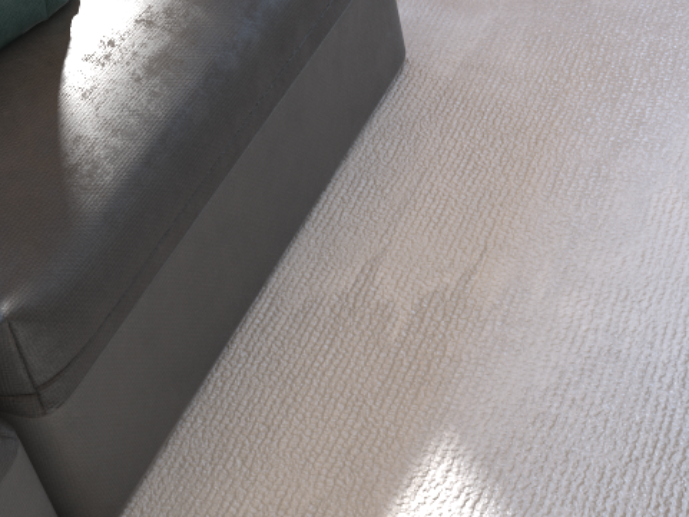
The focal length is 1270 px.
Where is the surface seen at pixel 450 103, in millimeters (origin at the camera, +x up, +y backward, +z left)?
(247, -2037, -168)

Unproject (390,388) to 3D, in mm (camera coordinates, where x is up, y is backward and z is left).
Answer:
(-162, -1595, -56)

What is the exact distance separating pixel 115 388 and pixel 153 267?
0.15 metres

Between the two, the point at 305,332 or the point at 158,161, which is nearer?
the point at 158,161

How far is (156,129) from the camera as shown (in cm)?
149

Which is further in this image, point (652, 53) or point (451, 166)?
point (652, 53)

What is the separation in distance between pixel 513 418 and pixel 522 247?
0.31 metres

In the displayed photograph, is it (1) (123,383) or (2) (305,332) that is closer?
(1) (123,383)

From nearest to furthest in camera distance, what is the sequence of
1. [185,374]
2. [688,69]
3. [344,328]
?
1. [185,374]
2. [344,328]
3. [688,69]

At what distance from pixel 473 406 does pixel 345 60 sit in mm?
598

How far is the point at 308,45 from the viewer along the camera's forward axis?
177 centimetres

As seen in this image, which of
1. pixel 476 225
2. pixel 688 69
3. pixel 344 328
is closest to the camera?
pixel 344 328

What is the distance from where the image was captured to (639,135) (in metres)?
1.92

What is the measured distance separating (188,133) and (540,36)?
846 mm

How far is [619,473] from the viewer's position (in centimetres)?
147

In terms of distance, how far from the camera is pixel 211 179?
1.57m

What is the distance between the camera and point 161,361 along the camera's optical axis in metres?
1.52

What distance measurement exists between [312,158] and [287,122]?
108 mm

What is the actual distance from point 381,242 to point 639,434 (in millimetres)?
475

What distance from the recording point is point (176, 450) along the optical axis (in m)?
1.57

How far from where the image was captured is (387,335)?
5.46 ft

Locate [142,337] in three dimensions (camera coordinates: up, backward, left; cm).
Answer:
(-9, -147, 24)

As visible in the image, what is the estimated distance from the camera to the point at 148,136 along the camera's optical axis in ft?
4.85
